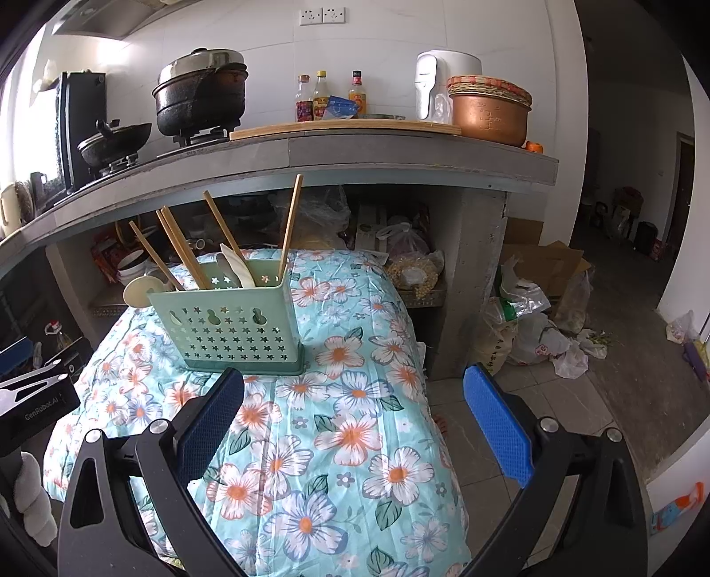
The camera depth at the copper pot at 488,113 is 43.6 centimetres.
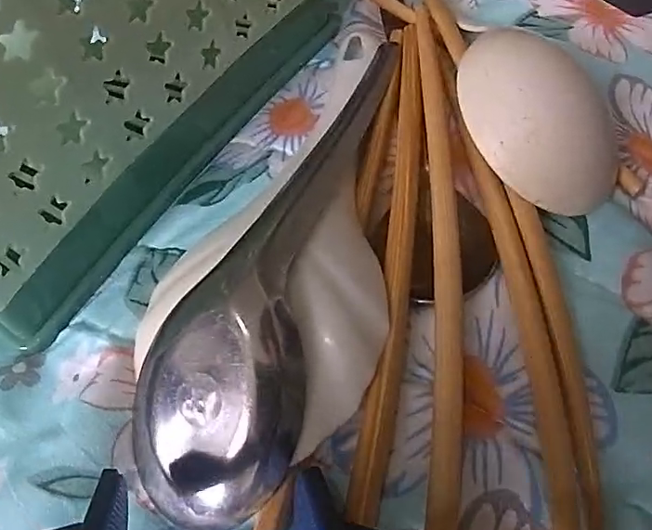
The camera depth at the metal spoon at 206,426 is 11.6 centimetres.
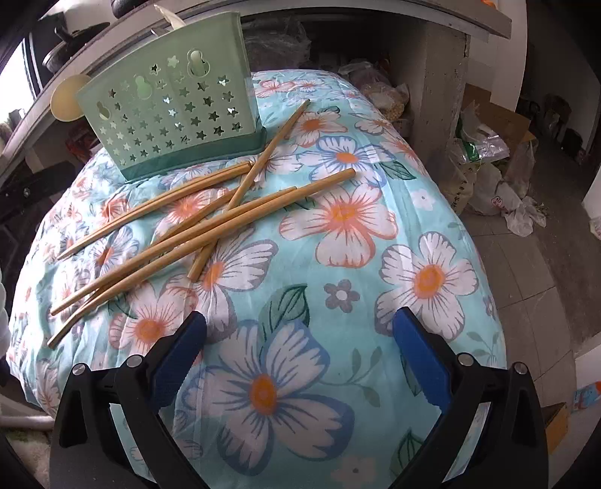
The camera depth at the spot at pixel 360,163 is 16.5 centimetres.
